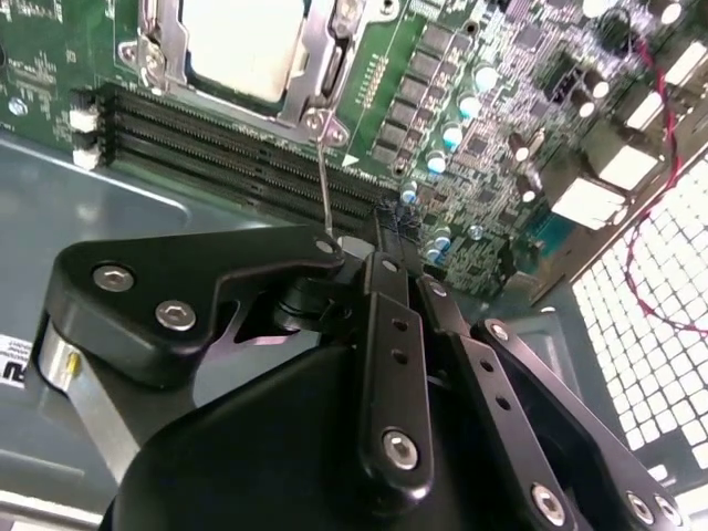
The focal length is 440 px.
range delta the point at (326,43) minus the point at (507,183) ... -1.5 in
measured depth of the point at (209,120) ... 7.8 in
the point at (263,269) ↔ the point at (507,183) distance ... 5.8 in
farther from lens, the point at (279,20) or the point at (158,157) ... The point at (158,157)
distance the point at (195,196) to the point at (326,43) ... 4.2 in
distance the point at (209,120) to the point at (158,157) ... 1.4 in
